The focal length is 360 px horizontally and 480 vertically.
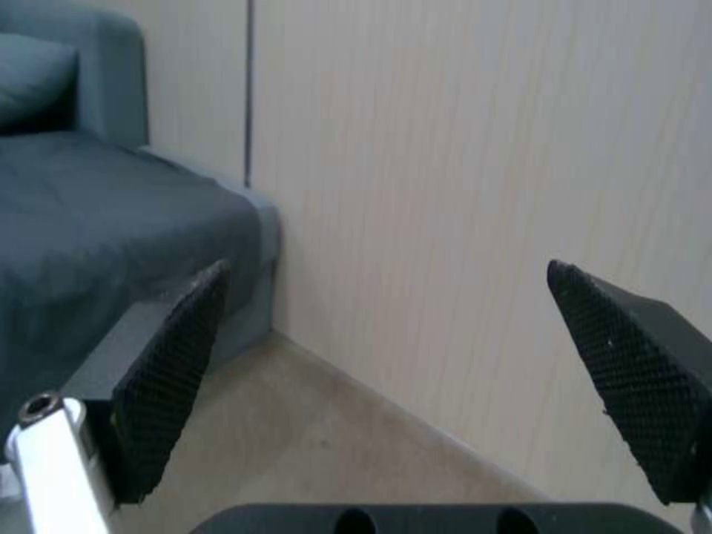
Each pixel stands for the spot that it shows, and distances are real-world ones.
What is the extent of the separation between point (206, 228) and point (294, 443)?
36.1 cm

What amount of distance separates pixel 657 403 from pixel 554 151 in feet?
1.953

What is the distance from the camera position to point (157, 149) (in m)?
1.120

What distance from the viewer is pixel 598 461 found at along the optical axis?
666 millimetres

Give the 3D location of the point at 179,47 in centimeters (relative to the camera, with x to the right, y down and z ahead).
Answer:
(-48.0, -44.8, 99.3)

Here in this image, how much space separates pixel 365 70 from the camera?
73.1 centimetres

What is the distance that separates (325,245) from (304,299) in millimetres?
139

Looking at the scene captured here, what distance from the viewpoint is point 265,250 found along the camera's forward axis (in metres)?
0.871

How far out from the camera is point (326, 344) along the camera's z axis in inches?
37.30

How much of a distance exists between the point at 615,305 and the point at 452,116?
2.038 feet

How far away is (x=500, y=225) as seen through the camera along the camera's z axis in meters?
0.663

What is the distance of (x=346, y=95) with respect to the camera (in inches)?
30.09

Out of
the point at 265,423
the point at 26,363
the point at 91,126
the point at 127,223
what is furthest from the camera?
the point at 91,126

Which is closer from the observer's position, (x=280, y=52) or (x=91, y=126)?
(x=280, y=52)

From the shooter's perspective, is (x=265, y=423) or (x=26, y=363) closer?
(x=26, y=363)

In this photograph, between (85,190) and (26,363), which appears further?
(85,190)

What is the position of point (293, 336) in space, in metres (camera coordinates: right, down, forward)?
(-0.173, 0.142, 1.003)

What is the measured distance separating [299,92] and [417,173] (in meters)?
0.311

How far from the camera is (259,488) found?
0.633 m

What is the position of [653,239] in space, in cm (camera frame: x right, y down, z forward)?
(44.9, -3.1, 55.1)

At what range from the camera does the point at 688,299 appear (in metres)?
0.546

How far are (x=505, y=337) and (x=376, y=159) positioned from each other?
1.210 feet

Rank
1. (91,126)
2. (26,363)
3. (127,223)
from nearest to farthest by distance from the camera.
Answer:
(26,363) < (127,223) < (91,126)
